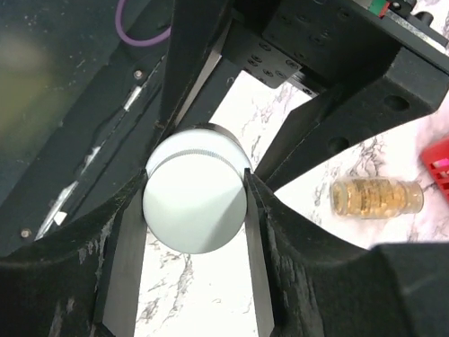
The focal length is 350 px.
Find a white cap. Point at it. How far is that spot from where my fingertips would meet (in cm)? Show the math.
Where the fingertips would meet: pixel (196, 184), depth ≈ 14.9 cm
White cap: pixel (195, 193), depth ≈ 12.9 cm
Ahead = object depth - fingertip depth = 12.9 - 14.9 = -2.0 cm
Right of the fingertips ≈ 0.0 cm
Down from the fingertips ≈ 0.1 cm
Distance = √(ahead² + right² + down²) = √((-2.0)² + 0.0² + 0.1²) = 2.0 cm
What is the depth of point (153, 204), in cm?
13.0
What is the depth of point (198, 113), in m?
0.46
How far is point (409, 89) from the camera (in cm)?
10.7
